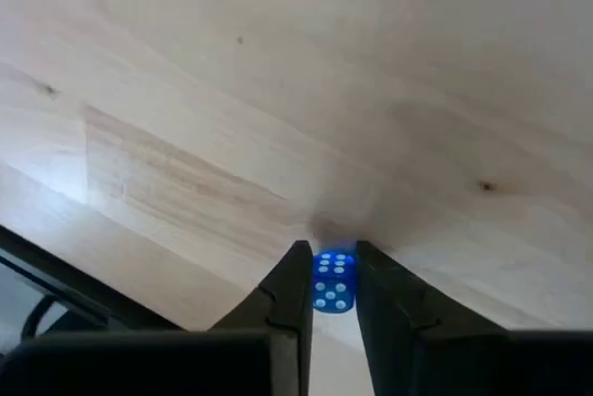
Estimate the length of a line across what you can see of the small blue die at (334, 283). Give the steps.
True size ≈ 1.7 cm
Edge pixels: (334, 251), (334, 312)
Size in the image = 312 − 251 = 61 px
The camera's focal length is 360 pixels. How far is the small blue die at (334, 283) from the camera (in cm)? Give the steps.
Depth = focal length × true size / size in the image = 360 × 1.7 / 61 = 10.0 cm
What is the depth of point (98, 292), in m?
0.160
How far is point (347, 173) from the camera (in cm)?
9.5
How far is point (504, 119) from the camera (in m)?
0.077
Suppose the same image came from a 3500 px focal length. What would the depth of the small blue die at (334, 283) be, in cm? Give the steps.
Depth = focal length × true size / size in the image = 3500 × 1.7 / 61 = 97.5 cm
